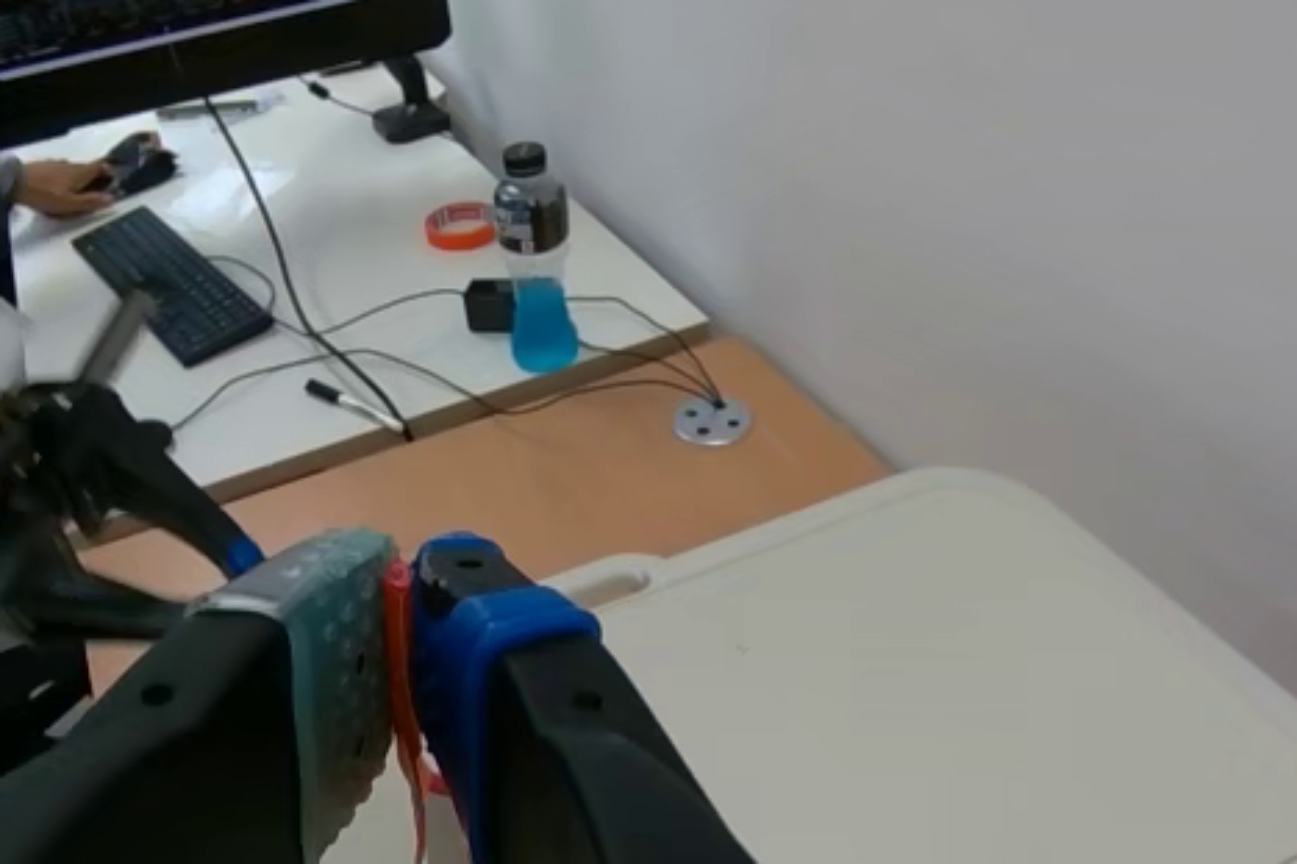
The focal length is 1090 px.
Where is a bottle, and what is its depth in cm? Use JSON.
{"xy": [529, 201], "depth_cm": 97.9}
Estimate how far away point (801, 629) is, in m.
0.547
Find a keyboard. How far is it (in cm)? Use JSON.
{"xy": [206, 318], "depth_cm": 122.6}
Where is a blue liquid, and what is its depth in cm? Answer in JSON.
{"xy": [545, 345], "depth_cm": 110.2}
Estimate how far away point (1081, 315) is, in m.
0.698
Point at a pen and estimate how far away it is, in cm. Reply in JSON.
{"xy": [331, 395], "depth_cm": 110.2}
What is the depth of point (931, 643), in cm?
53.1
